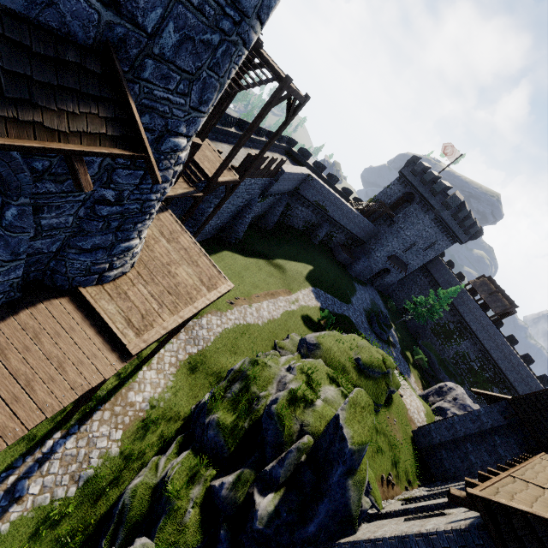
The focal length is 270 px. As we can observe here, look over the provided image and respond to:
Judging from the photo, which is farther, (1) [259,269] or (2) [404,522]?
(1) [259,269]

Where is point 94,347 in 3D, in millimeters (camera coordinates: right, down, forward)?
(-4406, 1798, 6730)

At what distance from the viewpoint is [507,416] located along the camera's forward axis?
14.3 metres

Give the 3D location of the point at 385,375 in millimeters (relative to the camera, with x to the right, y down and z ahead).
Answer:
(7188, 6527, 17625)

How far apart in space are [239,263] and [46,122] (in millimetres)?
23268

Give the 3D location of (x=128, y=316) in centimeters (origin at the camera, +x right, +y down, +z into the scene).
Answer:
(-406, 118, 763)

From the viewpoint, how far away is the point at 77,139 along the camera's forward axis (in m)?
3.70

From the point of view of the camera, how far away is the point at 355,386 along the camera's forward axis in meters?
15.5

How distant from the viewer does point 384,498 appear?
502 inches

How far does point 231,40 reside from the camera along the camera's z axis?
4902mm

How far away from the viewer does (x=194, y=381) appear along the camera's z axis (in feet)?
46.5

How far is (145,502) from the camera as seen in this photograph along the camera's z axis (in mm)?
8594

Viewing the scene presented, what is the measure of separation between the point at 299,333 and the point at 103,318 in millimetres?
17431

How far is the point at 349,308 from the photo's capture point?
109 feet

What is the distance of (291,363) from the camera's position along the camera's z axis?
13.4 metres

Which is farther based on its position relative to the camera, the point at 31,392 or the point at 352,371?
the point at 352,371

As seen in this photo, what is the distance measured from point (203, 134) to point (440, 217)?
3609cm

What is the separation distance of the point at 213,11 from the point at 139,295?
6.92 meters

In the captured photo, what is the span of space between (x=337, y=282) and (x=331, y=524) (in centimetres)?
2932

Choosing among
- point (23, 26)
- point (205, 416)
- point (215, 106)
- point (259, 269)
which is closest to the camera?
point (23, 26)

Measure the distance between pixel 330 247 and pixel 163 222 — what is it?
114 feet

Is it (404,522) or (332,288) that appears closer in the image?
(404,522)

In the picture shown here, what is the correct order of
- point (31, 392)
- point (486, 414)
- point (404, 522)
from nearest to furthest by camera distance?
point (31, 392) < point (404, 522) < point (486, 414)
